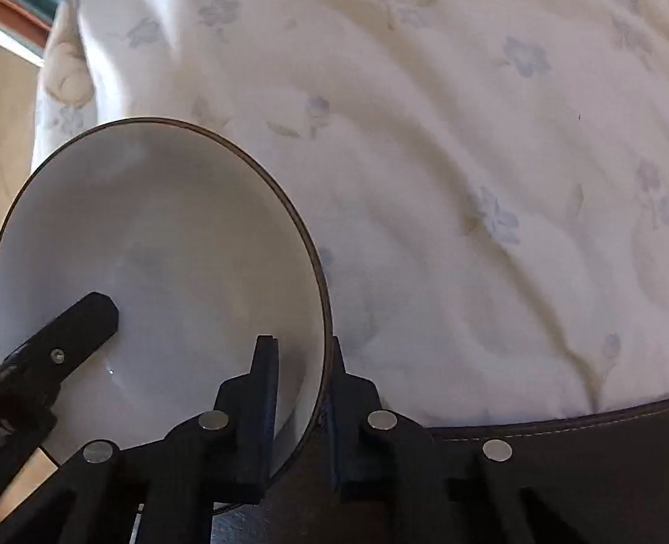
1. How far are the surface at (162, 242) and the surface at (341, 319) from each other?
6.9 centimeters
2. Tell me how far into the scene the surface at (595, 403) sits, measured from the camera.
11.4 centimeters
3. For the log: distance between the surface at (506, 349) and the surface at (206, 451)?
10.1 centimeters
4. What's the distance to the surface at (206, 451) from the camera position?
6.9 centimeters
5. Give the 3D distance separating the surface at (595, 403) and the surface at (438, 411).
6.5 centimeters
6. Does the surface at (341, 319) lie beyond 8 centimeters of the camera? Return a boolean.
True
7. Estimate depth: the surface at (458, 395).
12.3 centimeters
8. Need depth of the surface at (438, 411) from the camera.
12.3 centimeters
